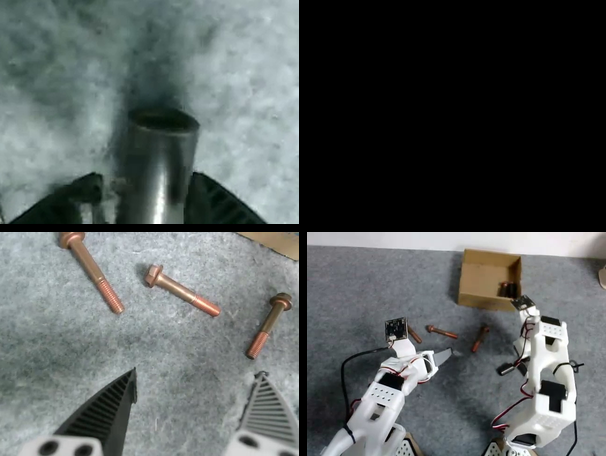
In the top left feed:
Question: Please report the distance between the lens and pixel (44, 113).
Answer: 13.2 cm.

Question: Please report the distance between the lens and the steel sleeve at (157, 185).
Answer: 12.3 cm.

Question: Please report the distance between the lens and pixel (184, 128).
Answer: 12.3 cm.

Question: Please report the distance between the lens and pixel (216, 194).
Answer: 12.1 cm.

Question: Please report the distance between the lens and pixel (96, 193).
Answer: 11.5 cm.

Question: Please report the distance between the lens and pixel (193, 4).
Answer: 12.5 cm.

